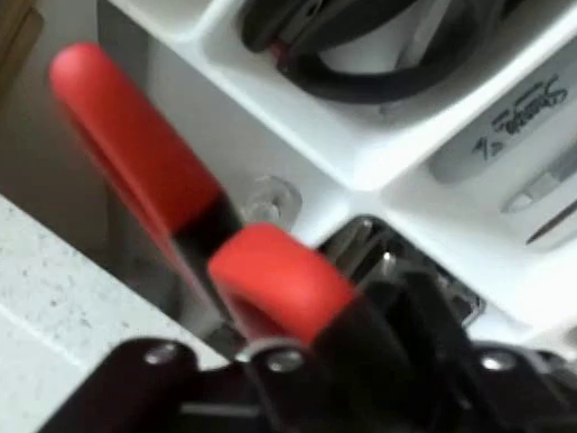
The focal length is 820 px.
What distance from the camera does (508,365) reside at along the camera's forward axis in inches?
5.03

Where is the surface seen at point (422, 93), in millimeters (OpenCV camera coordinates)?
(53, -48, 330)

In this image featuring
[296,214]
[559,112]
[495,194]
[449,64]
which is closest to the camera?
[449,64]

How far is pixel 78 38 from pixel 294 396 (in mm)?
307

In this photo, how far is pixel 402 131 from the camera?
332 millimetres

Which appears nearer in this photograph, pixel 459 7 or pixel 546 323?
pixel 459 7

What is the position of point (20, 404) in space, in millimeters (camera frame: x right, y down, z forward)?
(-102, 72, 306)

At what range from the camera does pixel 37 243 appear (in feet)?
0.94

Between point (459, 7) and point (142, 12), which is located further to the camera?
point (142, 12)

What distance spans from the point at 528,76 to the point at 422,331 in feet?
0.64

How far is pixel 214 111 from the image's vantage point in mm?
387

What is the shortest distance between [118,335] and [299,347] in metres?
0.17

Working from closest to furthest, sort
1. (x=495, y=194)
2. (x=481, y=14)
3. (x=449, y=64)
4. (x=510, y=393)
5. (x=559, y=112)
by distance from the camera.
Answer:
(x=510, y=393) < (x=481, y=14) < (x=449, y=64) < (x=559, y=112) < (x=495, y=194)

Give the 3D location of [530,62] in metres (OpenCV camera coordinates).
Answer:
(0.081, -0.052, 0.283)

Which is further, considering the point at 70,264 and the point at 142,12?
the point at 142,12

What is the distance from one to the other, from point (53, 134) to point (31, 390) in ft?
0.57

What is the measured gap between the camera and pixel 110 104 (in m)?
0.18

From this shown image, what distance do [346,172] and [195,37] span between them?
0.266 ft

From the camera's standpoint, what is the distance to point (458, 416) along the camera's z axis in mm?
127

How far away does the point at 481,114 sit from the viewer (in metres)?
0.33

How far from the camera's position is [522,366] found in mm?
129

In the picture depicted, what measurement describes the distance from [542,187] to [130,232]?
218 millimetres

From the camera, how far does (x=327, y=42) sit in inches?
12.33
